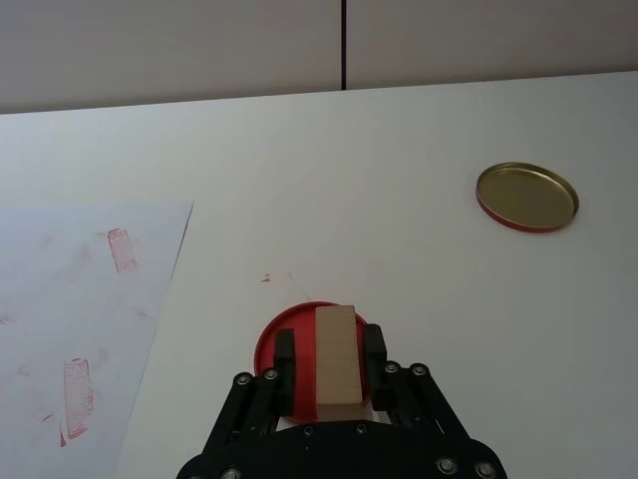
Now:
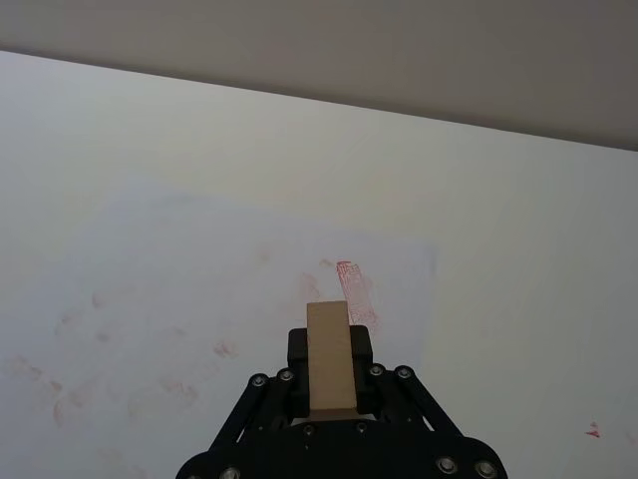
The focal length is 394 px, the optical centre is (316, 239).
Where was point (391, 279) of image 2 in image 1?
[151, 232]
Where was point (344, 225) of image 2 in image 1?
[116, 204]
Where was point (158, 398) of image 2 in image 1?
out of view
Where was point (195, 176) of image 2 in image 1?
out of view
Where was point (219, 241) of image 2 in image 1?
out of view
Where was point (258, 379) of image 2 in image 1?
on the gripper
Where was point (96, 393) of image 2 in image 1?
out of view
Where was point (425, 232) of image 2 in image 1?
[182, 191]
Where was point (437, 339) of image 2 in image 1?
[184, 263]
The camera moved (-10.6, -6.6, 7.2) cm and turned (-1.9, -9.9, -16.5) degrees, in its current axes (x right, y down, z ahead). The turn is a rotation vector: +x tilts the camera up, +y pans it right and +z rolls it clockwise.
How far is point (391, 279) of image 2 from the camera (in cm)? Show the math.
Match in image 1: (151, 232)
Lens distortion: small
Without the rotation = (151, 232) rotated by (1.9, 9.9, 16.5) degrees = (235, 185)
Parallax in x = 235 − 391 = -156 px
Pixels from centre = 235 − 316 = -81 px
Depth = (focal length × move right − pixels from centre × move ahead) ÷ parallax = (394 × (-10.6) − (-81) × 7.2) ÷ (-156) = (-4176.4 − (-583.2)) ÷ (-156) = -3593.2 ÷ (-156) = 23.0 cm
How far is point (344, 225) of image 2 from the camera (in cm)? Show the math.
Match in image 1: (116, 204)
Lens distortion: small
Without the rotation = (116, 204) rotated by (1.9, 9.9, 16.5) degrees = (212, 151)
Parallax in x = 212 − 344 = -132 px
Pixels from centre = 212 − 316 = -104 px
Depth = (focal length × move right − pixels from centre × move ahead) ÷ parallax = (394 × (-10.6) − (-104) × 7.2) ÷ (-132) = (-4176.4 − (-748.8)) ÷ (-132) = -3427.6 ÷ (-132) = 26.0 cm
